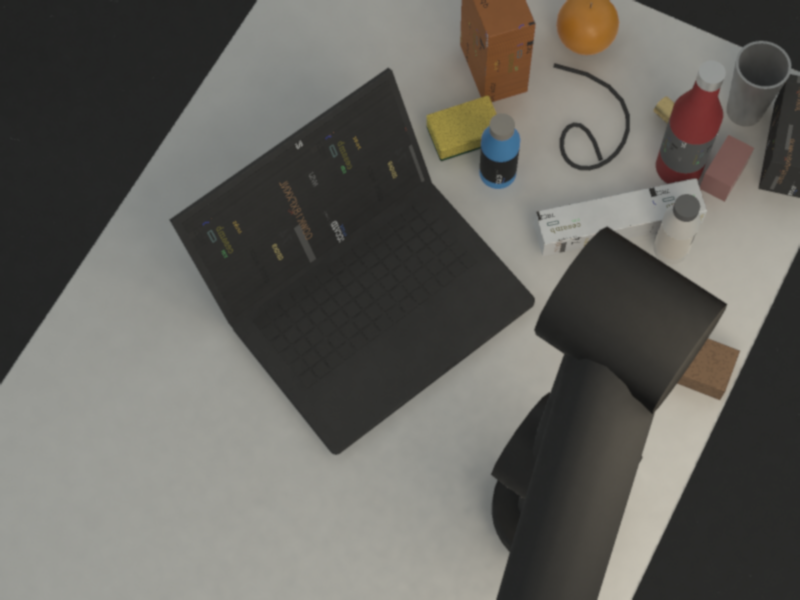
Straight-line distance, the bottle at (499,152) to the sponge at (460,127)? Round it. approx. 0.1 m
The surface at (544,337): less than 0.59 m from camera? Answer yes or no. no
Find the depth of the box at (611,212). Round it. approx. 1.8 m
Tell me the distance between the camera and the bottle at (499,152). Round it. approx. 1.7 m
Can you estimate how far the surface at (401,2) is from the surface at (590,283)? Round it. approx. 0.9 m
